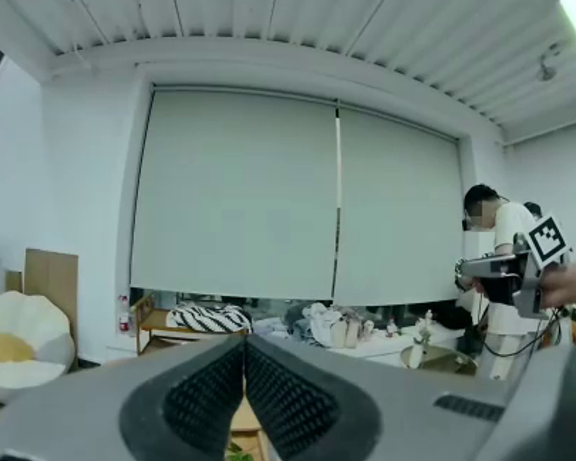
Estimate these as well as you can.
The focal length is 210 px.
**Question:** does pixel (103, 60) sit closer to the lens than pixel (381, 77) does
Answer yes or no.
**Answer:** Yes

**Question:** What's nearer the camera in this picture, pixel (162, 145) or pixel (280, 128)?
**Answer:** pixel (162, 145)

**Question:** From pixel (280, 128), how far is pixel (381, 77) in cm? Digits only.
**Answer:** 115

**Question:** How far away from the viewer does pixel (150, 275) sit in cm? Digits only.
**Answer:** 148

